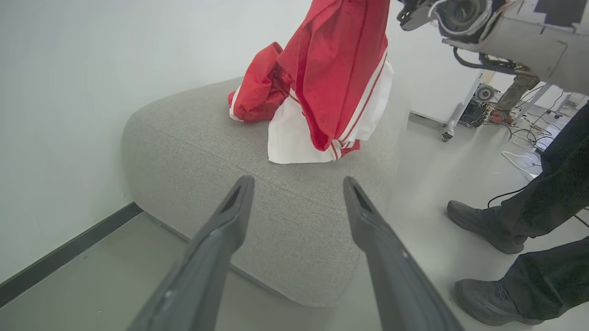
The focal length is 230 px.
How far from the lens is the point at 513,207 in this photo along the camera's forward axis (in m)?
0.693

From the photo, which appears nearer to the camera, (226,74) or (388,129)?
(388,129)

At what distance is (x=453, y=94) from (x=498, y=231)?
115.6cm

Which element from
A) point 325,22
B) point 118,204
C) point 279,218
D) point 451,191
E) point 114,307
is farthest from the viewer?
point 451,191

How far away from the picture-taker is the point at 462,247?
2.535 feet

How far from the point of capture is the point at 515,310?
1.750 feet

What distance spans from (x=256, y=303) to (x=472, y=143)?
5.855 feet

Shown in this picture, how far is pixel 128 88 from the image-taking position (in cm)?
48.8

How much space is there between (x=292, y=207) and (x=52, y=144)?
0.477 meters

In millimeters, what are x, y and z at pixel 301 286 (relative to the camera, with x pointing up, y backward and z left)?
(-201, -406, -9)

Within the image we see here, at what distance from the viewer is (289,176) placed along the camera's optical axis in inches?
14.51

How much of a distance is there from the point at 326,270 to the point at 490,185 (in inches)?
48.81

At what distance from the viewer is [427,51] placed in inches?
57.24

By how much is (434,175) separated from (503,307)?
69.5cm

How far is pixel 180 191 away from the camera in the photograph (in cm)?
42.7

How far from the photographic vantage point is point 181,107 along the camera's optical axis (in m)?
0.464

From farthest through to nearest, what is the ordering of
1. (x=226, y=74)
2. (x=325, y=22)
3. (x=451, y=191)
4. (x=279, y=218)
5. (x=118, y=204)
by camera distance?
(x=451, y=191) > (x=226, y=74) > (x=118, y=204) > (x=279, y=218) > (x=325, y=22)

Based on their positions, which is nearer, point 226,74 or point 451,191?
point 226,74

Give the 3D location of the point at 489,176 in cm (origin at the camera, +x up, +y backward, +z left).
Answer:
(-0.1, -122.1, -108.2)

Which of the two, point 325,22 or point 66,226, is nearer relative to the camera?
point 325,22

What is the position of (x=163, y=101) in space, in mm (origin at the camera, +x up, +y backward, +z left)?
(165, -488, 295)

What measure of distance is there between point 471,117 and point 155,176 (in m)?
2.251

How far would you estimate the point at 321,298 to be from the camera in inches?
16.53
